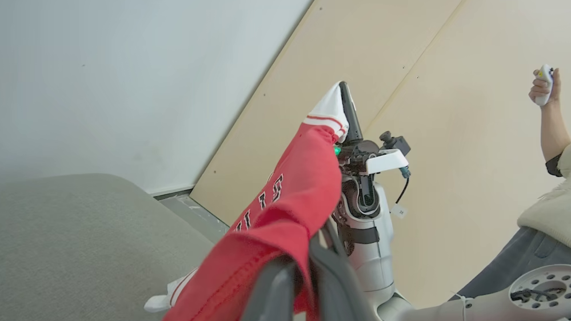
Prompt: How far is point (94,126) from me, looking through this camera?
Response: about 761 mm

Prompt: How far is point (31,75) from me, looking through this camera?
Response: about 563 mm

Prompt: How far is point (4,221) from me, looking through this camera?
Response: about 439 mm

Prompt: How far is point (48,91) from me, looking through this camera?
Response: about 609 mm

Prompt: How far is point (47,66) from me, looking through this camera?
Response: about 580 mm

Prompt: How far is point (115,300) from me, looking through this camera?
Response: about 423 mm

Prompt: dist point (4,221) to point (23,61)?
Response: about 305 mm

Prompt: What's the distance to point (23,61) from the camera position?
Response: about 537 mm

